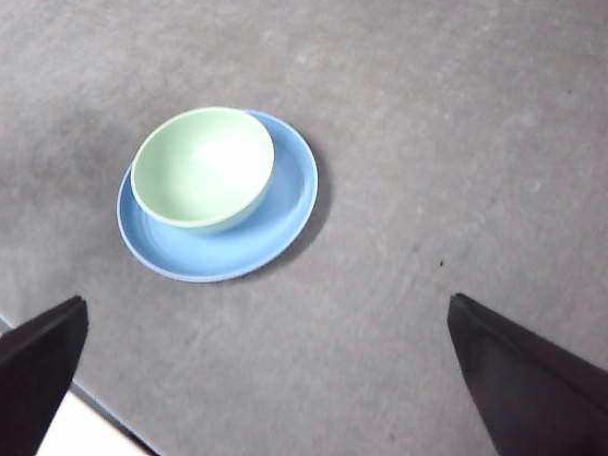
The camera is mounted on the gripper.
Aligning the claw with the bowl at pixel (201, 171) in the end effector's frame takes 0.068 metres to the left and 0.089 metres down.
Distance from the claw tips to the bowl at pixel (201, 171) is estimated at 0.388 metres.
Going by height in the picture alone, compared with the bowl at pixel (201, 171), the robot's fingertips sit lower.
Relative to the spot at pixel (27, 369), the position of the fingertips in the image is higher.
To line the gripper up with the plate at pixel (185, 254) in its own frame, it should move 0.078 metres to the left and 0.150 metres down.
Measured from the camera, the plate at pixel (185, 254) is 0.464 metres away.
